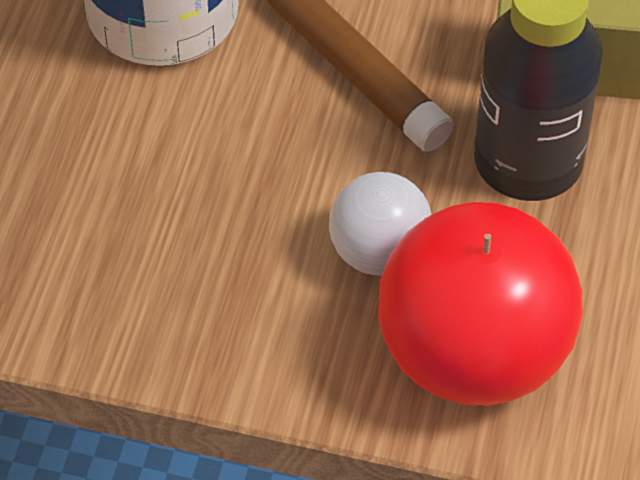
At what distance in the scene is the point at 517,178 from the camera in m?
0.926

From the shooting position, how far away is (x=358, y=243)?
34.97 inches

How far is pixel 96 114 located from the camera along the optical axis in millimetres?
964

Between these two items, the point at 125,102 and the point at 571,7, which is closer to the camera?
the point at 571,7

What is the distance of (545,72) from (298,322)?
0.145m

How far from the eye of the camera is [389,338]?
2.802ft

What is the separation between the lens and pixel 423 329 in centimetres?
83.4

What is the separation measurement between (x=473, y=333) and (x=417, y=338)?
23 mm

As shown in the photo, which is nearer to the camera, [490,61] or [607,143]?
[490,61]

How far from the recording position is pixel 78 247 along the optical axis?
92.5cm

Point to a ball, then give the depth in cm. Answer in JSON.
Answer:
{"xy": [374, 218], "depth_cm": 88.4}

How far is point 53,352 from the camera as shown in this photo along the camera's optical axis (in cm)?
89.6

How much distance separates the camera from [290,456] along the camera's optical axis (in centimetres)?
88.3

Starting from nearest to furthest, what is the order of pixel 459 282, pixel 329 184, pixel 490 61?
pixel 459 282
pixel 490 61
pixel 329 184

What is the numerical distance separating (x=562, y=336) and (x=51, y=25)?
29.6cm

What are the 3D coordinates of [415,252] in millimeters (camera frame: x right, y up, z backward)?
(37, -5, -843)

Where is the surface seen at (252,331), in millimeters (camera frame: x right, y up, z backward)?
(-28, -38, -901)

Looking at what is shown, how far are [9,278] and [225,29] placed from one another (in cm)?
15.4
